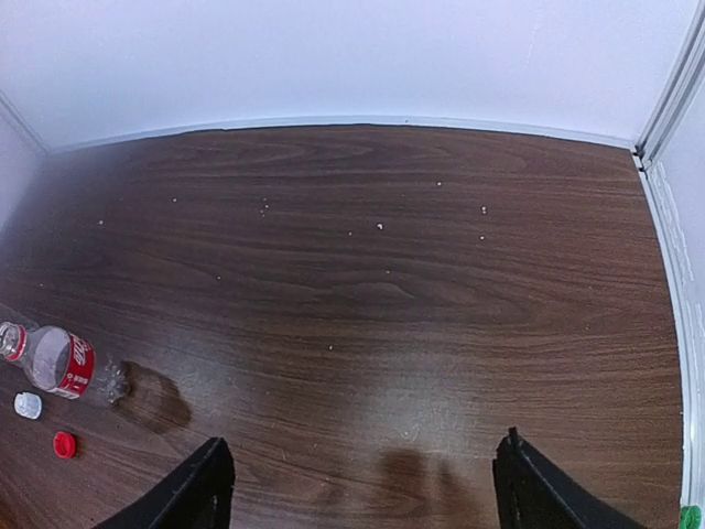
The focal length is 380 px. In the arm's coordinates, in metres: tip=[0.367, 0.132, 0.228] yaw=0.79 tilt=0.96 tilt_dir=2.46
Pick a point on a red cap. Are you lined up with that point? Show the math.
Red cap: at (64, 441)
Spot straight below the gripper: (399, 463)
Offset right in the picture ≈ -0.371 m
Offset up in the picture ≈ -0.018 m (as if seen from straight overhead; perspective puts the point's pixel above the landing spot)
Picture right, in the arm's axes = (cos(yaw), sin(yaw)) = (cos(0.79), sin(0.79)) = (0.704, 0.710)
Picture up, in the arm's axes = (-sin(yaw), cos(yaw)) = (-0.710, 0.704)
Move = offset right × picture right + offset up × picture up = -0.371 × (0.704, 0.710) + (-0.018) × (-0.710, 0.704) = (-0.248, -0.276) m
New position = tip + move = (0.367, 0.132) + (-0.248, -0.276) = (0.119, -0.144) m
Distance to move = √((-0.248)² + (-0.276)²) = 0.371 m
Lined up (within 0.02 m)? 0.371 ≥ 0.02, so no
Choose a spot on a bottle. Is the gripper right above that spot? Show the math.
Bottle: at (60, 363)
Spot straight below the gripper: (399, 463)
Offset right in the picture ≈ -0.276 m
Offset up in the picture ≈ 0.052 m
Picture right, in the arm's axes = (cos(yaw), sin(yaw)) = (cos(0.79), sin(0.79)) = (0.704, 0.710)
Picture up, in the arm's axes = (-sin(yaw), cos(yaw)) = (-0.710, 0.704)
Move = offset right × picture right + offset up × picture up = -0.276 × (0.704, 0.710) + 0.052 × (-0.710, 0.704) = (-0.231, -0.159) m
New position = tip + move = (0.367, 0.132) + (-0.231, -0.159) = (0.136, -0.027) m
Distance to move = √((-0.231)² + (-0.159)²) = 0.280 m
Lined up (within 0.02 m)? 0.280 ≥ 0.02, so no
